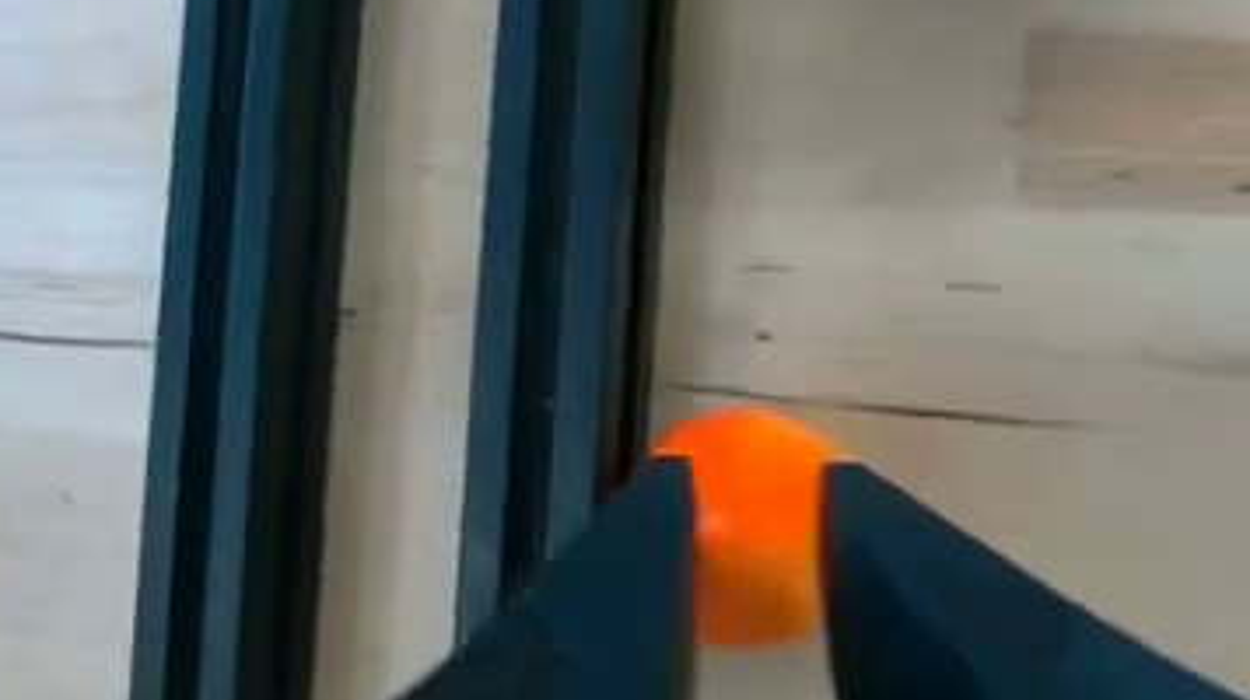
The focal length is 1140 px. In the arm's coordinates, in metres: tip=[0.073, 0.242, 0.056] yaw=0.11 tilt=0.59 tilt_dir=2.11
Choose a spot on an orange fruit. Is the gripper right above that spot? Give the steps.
Orange fruit: at (744, 470)
Where the gripper would land: (784, 530)
Error right in the picture ≈ -0.005 m
Error up in the picture ≈ 0.008 m
Picture right, in the arm's axes = (cos(yaw), sin(yaw)) = (cos(0.11), sin(0.11)) = (0.994, 0.110)
Picture up, in the arm's axes = (-sin(yaw), cos(yaw)) = (-0.110, 0.994)
Move = error right * picture right + error up * picture up = -0.005 * (0.994, 0.110) + 0.008 * (-0.110, 0.994) = (-0.006, 0.007) m
Goal = tip + move = (0.073, 0.242) + (-0.006, 0.007) = (0.067, 0.249) m
Length of the move = sqrt((-0.006)^2 + 0.007^2) = 0.009 m
Lined up (within 0.02 m)? 0.009 < 0.02, so yes
